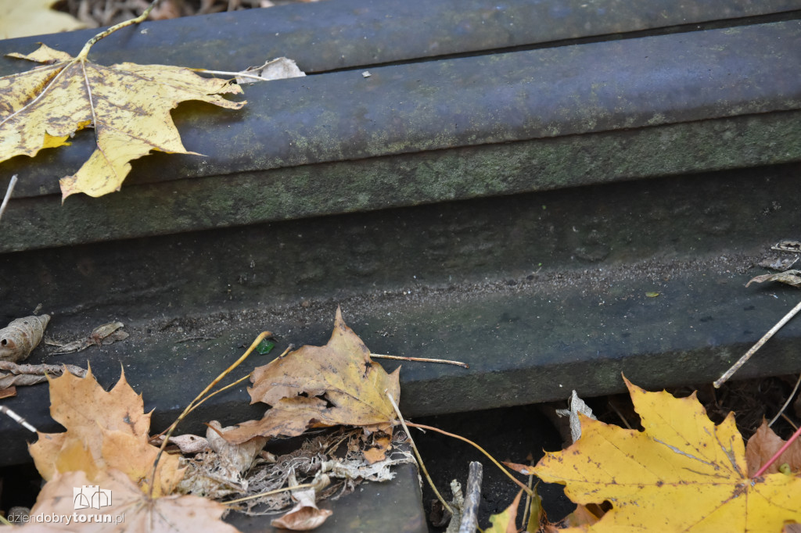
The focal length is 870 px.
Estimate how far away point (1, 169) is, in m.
0.412
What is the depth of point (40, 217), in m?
0.418
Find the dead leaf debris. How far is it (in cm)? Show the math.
Position in the image: (93, 338)
Edges: (52, 352), (126, 332)
Span in pixels = sqrt((126 - 52)^2 + (352 - 332)^2) = 77 px
Physical span: about 4.0 cm
Depth = focal length * physical span / span in pixels = 870 * 4.0 / 77 = 45.2 cm
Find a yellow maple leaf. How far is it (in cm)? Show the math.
Position in the image: (319, 382)
Edges: (226, 432), (399, 370)
Span in pixels = sqrt((399 - 226)^2 + (432 - 370)^2) = 184 px
Physical span: about 8.7 cm
Depth = focal length * physical span / span in pixels = 870 * 8.7 / 184 = 41.1 cm
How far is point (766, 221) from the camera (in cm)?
46.8
